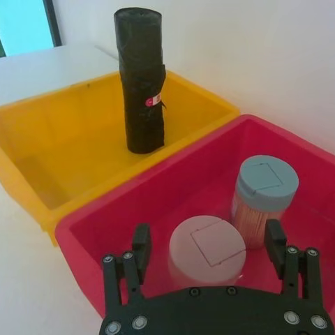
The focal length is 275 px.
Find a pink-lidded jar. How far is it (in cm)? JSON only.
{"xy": [208, 245], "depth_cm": 17.5}
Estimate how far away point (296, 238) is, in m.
0.28
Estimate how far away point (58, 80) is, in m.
0.50
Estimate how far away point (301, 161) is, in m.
0.30
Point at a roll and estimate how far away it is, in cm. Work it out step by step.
Pixel: (142, 79)
Opposite edges: (121, 82), (164, 78)
Size in the image = √((164 - 121)² + (82 - 78)²) = 43 px
Physical size ≈ 4.6 cm
Distance = focal length × physical size / size in the image = 275 × 4.6 / 43 = 29.4 cm
